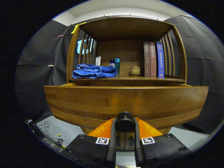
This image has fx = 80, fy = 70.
is the drawer located at <126, 102> closer than 4 inches to the camera
no
Relative to the camera, is the point at <87, 69> farther off than the point at <141, 103>?
yes
distance from camera to the point at <162, 73> (inches)?
The distance from the camera to the point at <162, 73> comes out to 15.0 inches.
